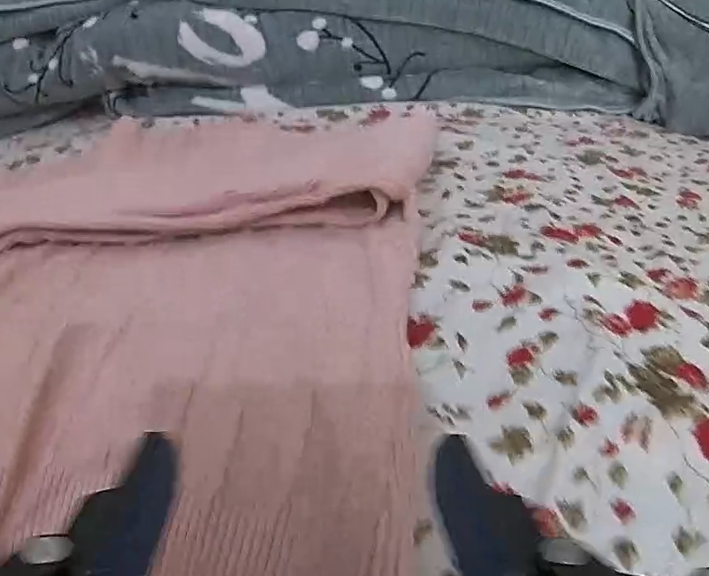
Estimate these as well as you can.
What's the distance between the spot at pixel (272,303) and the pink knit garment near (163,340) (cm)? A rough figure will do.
5 centimeters
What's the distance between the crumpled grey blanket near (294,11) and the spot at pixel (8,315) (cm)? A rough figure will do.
43 centimeters
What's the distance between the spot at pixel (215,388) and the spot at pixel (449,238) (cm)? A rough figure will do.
16 centimeters
